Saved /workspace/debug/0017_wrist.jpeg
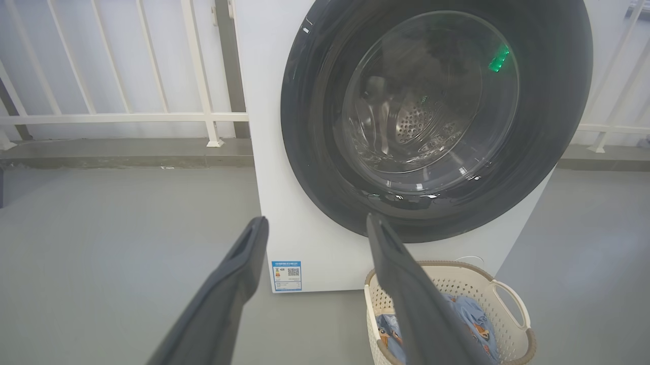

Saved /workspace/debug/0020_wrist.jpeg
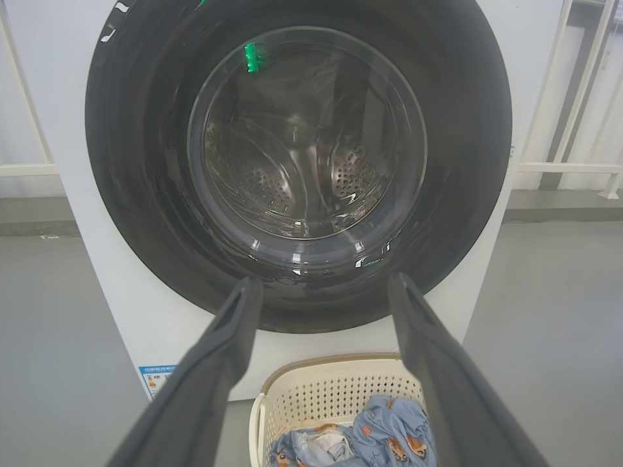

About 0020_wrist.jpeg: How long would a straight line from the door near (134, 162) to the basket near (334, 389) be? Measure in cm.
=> Around 46 centimeters, point to point.
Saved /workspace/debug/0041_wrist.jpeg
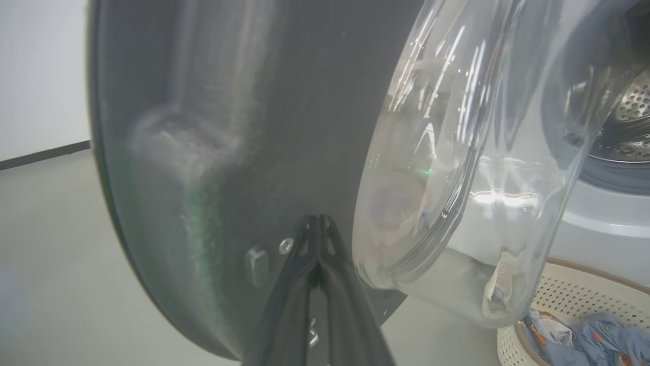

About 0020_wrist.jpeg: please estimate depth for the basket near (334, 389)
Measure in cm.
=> It's about 55 centimeters away.
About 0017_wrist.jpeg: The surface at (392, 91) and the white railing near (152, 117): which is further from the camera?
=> The white railing near (152, 117) lies farther out.
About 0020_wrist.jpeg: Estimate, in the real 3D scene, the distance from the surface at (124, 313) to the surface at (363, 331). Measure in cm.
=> It comes to 36 centimeters.
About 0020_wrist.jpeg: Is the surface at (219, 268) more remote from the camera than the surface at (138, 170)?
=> Yes.
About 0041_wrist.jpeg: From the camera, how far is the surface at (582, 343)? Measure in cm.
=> The camera is 40 centimeters from the surface at (582, 343).
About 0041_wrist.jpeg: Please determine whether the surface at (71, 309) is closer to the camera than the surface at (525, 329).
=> No.
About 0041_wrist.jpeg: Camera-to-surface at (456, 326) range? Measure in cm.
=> Depth: 50 centimeters.
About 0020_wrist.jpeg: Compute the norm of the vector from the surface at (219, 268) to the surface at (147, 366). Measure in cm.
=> Roughly 24 centimeters.
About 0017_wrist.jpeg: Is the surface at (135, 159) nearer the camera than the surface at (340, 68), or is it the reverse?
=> The surface at (340, 68).
